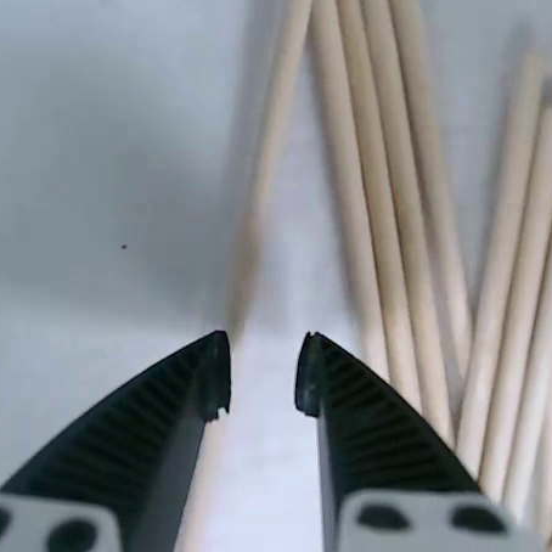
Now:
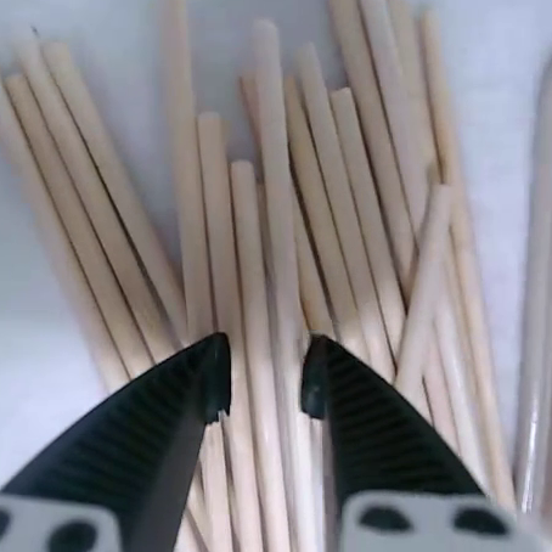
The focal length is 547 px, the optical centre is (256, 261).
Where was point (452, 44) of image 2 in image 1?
out of view
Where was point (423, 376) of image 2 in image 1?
out of view
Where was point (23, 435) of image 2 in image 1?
[256, 350]
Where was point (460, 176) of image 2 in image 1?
out of view
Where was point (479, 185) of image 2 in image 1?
out of view
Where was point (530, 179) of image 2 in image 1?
out of view
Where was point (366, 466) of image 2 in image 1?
on the gripper
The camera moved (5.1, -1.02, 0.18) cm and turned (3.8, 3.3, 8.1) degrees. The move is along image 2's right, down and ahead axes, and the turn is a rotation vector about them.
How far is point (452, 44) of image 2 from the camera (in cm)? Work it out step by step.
Match in image 1: out of view, so can't triangulate
Depth ≈ 13.0 cm
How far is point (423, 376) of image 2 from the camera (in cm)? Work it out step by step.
Match in image 1: out of view, so can't triangulate
Depth ≈ 14.3 cm
